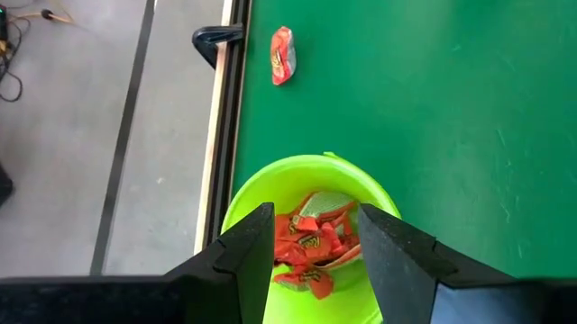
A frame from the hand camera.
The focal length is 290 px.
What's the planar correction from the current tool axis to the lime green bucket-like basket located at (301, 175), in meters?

left: 0.001 m, down: 0.044 m

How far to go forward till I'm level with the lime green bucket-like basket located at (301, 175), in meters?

approximately 0.151 m

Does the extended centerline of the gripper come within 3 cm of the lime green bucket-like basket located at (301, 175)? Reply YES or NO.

NO

